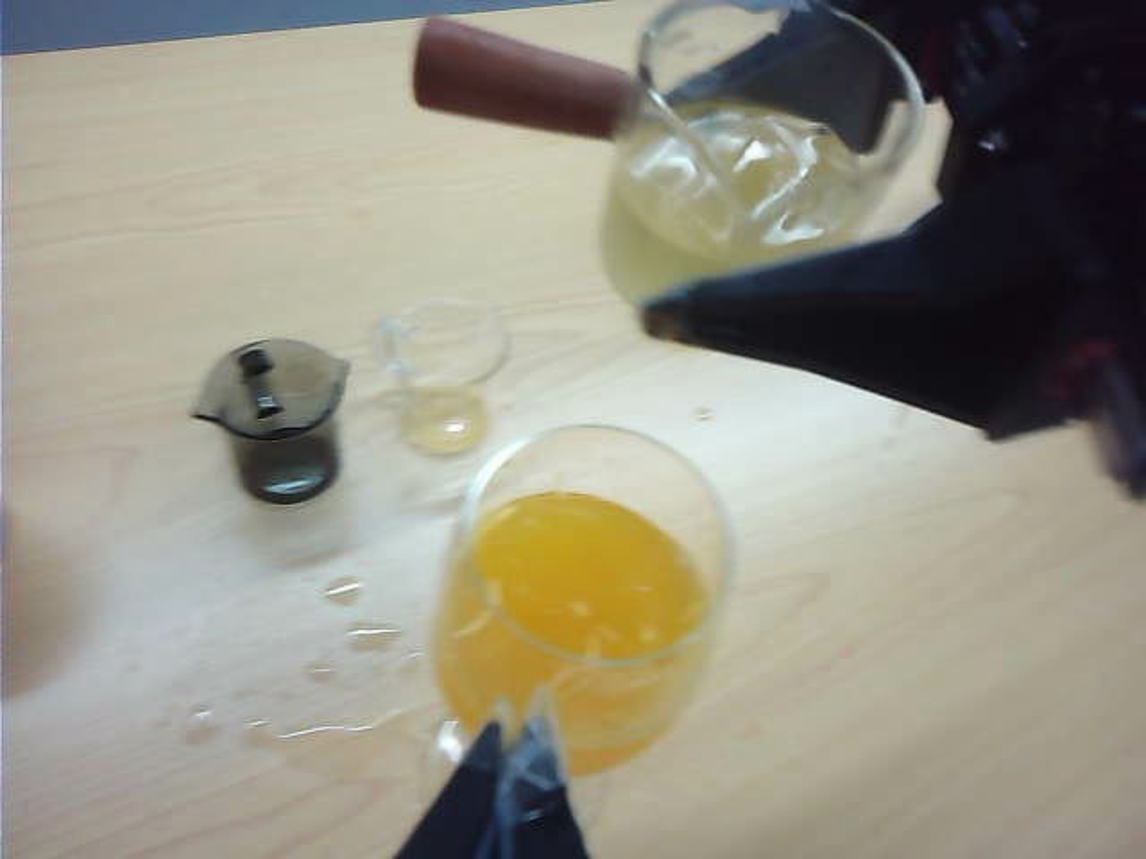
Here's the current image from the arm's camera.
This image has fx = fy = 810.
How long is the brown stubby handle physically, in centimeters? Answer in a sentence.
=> In the real world, the longest dimension of the brown stubby handle is about 4.5 cm.
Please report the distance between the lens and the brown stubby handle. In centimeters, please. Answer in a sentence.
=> Judging by eye, the brown stubby handle is 17.1 cm from the camera.
